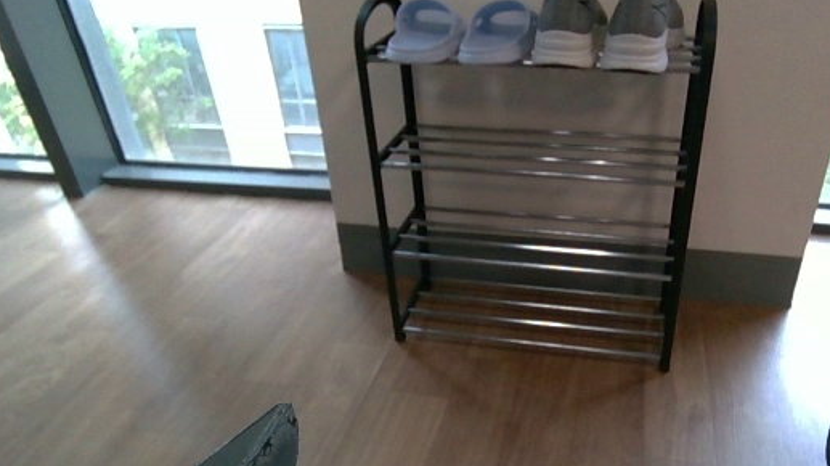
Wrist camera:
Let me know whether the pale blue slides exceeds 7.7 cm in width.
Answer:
yes
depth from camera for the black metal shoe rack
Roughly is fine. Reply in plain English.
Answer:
The camera sees the black metal shoe rack at a depth of 96 cm.
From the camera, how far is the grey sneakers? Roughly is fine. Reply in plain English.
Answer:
The grey sneakers appears at a camera distance of 84 cm.
